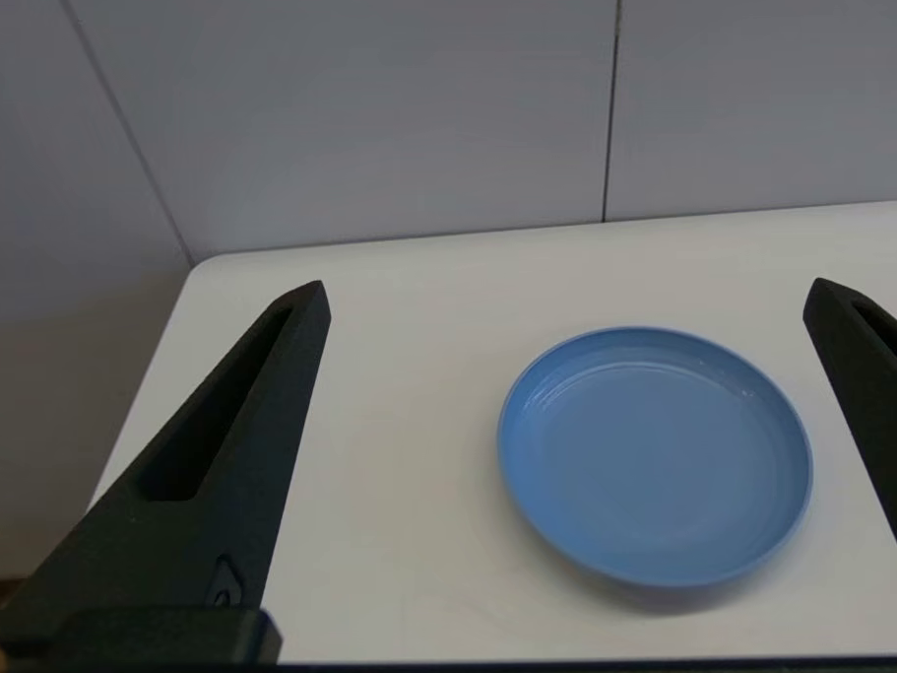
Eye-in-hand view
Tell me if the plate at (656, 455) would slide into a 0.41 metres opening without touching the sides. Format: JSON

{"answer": true}

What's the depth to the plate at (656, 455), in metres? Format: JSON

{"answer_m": 0.426}

